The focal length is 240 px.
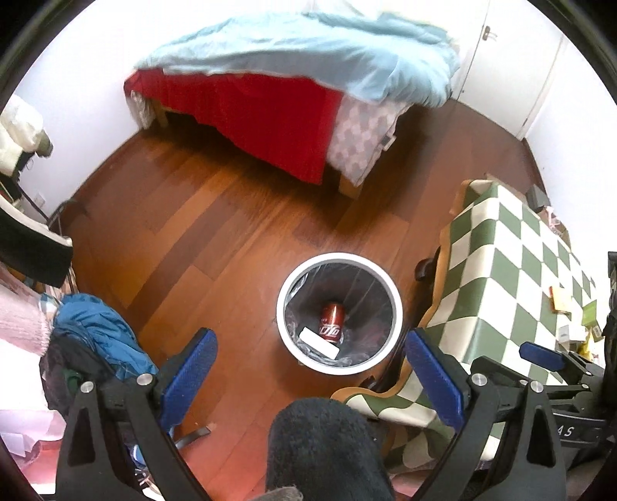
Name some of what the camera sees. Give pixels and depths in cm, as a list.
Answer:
- green-and-white checked table (513, 269): 31.7 cm
- wooden floor (185, 215): 87.3 cm
- white-rimmed bin (287, 287): 46.7 cm
- white strip (319, 342): 60.4 cm
- red can (332, 317): 64.9 cm
- red valance (266, 115): 70.5 cm

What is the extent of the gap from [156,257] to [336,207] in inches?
29.26

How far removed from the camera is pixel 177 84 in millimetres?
746

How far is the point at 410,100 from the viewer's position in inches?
19.88

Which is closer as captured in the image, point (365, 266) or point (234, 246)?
point (365, 266)

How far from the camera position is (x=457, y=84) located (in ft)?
5.13

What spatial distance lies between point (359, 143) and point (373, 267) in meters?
0.38

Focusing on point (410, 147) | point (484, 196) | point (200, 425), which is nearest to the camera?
point (484, 196)

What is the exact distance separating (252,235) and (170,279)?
0.35 meters

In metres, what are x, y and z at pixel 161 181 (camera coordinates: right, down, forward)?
(-0.754, -0.405, 0.967)

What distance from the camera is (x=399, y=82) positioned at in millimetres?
401

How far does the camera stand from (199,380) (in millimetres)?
91

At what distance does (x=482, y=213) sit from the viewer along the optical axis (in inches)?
16.12

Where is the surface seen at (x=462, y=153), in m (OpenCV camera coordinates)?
(0.995, -0.707, 1.189)

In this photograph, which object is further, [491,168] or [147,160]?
[491,168]

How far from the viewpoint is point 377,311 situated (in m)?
0.53

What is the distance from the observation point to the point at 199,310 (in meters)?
0.70

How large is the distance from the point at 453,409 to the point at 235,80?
96.0cm
